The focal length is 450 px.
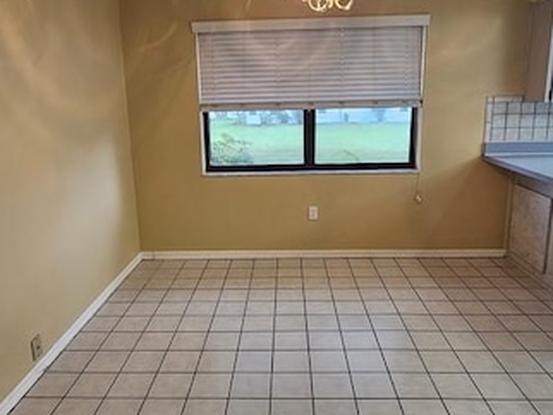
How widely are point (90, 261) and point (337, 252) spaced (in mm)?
1980

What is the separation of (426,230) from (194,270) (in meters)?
1.96

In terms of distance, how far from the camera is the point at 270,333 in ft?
9.04

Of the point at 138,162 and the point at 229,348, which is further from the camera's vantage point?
the point at 138,162

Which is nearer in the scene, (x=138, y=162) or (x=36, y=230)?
(x=36, y=230)

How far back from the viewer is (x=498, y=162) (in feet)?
11.3

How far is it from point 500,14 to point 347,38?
1.15m

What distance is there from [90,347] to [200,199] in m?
1.53

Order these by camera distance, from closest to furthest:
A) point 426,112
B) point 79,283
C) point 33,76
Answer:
point 33,76
point 79,283
point 426,112

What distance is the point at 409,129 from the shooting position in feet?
12.1

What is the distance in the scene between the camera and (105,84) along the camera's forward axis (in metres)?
3.20

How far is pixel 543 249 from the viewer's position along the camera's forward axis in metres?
3.28

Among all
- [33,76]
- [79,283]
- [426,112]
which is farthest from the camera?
[426,112]

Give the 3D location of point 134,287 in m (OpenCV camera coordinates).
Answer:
(-1.07, 0.59, 3.41)

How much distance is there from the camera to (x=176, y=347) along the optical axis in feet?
8.60

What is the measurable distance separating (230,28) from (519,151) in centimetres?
245

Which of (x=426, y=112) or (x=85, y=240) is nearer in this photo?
(x=85, y=240)

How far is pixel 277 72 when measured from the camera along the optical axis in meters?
3.49

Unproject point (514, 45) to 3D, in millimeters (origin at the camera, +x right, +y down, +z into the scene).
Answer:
(1806, -1240, 3436)

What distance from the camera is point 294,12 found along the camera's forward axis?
338 cm

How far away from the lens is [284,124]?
3.70 m

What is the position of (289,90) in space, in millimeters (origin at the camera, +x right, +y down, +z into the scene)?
(100, -927, 3515)

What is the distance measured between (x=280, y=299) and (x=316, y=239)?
0.84m
